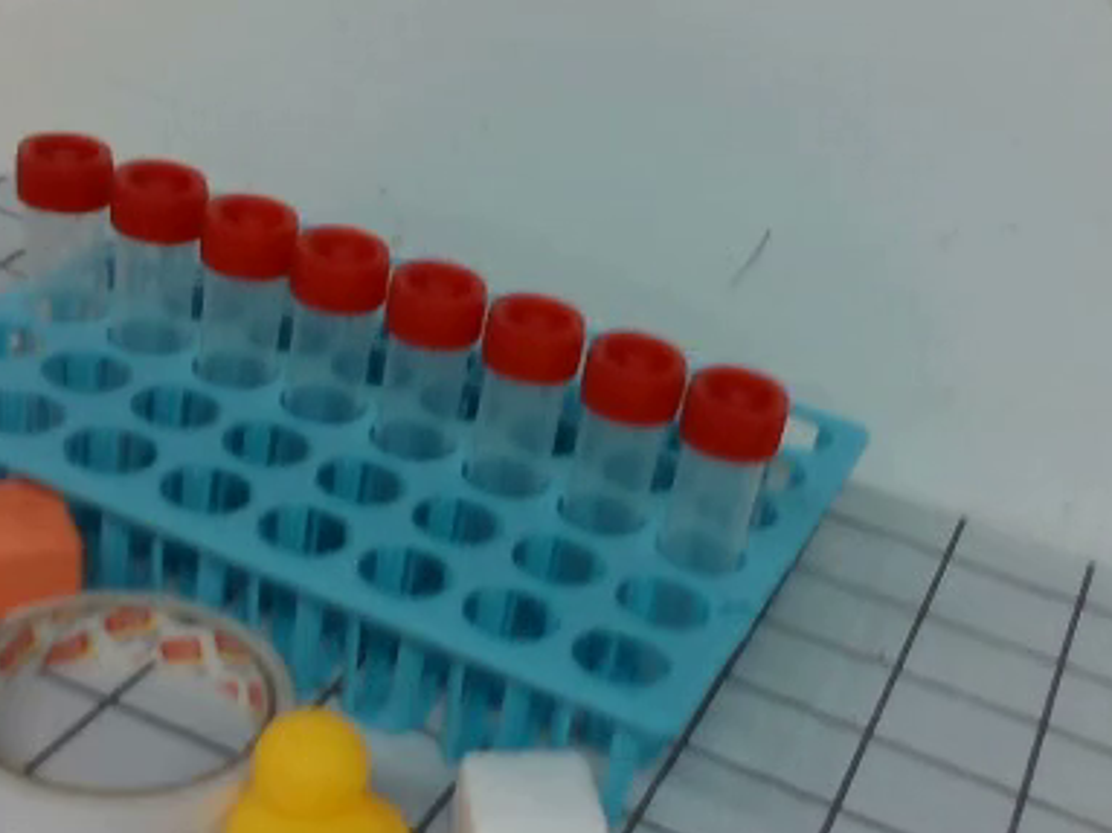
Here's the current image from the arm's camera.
If y increases upward from the bottom of the image, is the y of the red cap at (x=62, y=169) minus the y of the tape roll positive or negative? Positive
If the box drawn around the red-capped test tube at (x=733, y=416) is expanded until it covers the red cap at (x=62, y=169) too, which vertical edge of the box stays where it was, the right or left one? Right
If the photo were rotated 180 degrees, would the red-capped test tube be to the right or left of the red cap at (x=62, y=169)? Left
Reading the photo row by row from the bottom, which of the red-capped test tube or the tape roll would you reach first? The tape roll
If the two vertical halves of the frame changed places, would the tape roll be found to the left of the centre line? No
Which side of centre would the tape roll appear on in a copy of this photo wrongly mirrored left-to-right once, left or right? Right
